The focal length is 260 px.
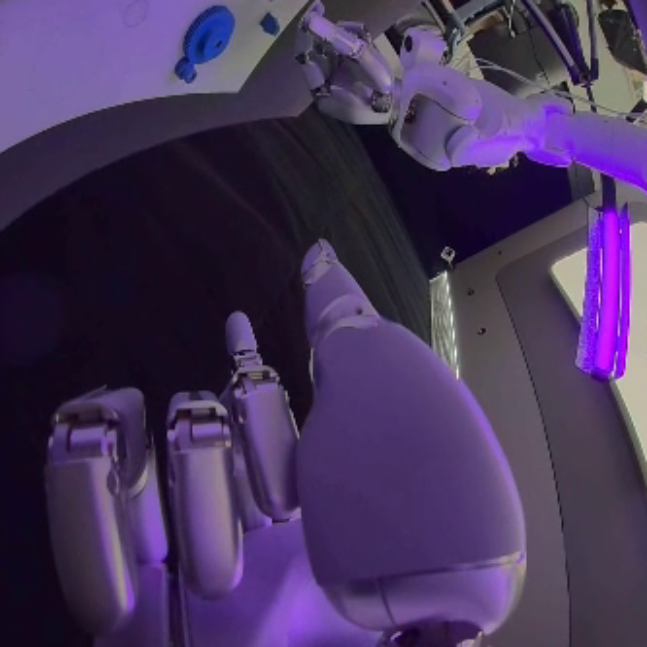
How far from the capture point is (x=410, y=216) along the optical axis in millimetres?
2783

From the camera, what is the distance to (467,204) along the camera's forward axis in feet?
8.447

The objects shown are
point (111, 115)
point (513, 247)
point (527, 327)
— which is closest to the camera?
point (111, 115)

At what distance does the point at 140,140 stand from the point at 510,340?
2272 mm

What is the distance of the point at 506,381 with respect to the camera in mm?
1577

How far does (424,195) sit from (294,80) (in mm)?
2527

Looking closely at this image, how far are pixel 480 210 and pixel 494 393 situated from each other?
1784 millimetres

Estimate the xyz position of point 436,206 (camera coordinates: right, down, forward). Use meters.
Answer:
(1.232, -1.047, 2.673)

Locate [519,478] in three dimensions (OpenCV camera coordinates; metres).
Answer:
(1.138, 0.668, 1.145)

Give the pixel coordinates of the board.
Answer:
(68, 37)

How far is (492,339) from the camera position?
1.886m

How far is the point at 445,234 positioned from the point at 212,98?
9.629 ft

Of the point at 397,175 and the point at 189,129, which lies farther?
the point at 397,175

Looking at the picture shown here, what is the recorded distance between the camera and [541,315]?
1694mm

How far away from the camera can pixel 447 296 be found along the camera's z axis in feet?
8.659

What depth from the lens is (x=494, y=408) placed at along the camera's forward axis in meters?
1.515

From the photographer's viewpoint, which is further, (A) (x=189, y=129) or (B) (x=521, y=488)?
(B) (x=521, y=488)

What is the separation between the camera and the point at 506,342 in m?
1.773
